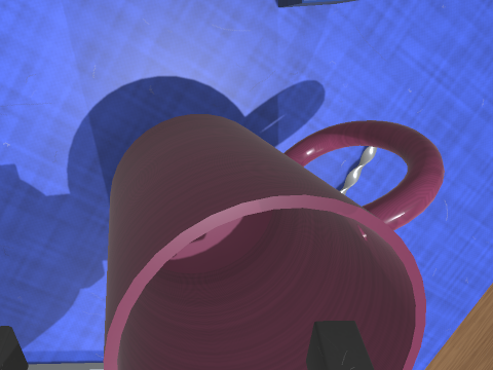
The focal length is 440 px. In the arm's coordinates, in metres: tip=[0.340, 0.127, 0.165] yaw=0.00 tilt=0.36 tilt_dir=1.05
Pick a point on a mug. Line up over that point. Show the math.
Mug: at (263, 258)
Spot straight below the gripper: (142, 202)
Gap right in the picture ≈ 0.055 m
Gap up in the picture ≈ -0.027 m
Picture right, in the arm's axes = (cos(yaw), sin(yaw)) = (cos(0.00), sin(0.00)) = (1.000, 0.000)
Picture up, in the arm's axes = (-sin(yaw), cos(yaw)) = (0.000, 1.000)
Move = gap right × picture right + gap up × picture up = 0.055 × (1.000, 0.000) + (-0.027) × (0.000, 1.000) = (0.055, -0.027) m
Target = tip + move = (0.340, 0.127) + (0.055, -0.027) = (0.395, 0.100) m
Distance to move = √(0.055² + (-0.027)²) = 0.061 m
Lined up already (within 0.02 m)? 0.061 ≥ 0.02, so no
